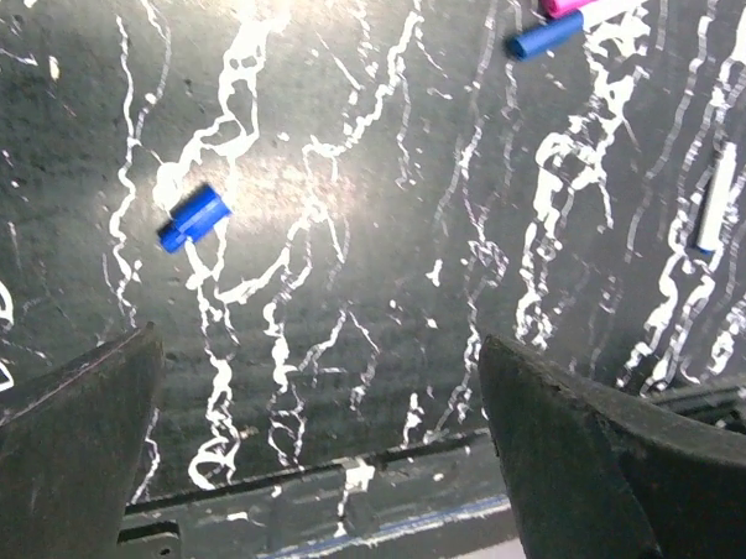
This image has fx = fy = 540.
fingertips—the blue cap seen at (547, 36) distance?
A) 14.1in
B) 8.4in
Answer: B) 8.4in
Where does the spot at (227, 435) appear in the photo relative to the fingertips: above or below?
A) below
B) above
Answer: A) below
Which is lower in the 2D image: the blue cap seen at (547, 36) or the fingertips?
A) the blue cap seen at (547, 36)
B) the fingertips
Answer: B) the fingertips
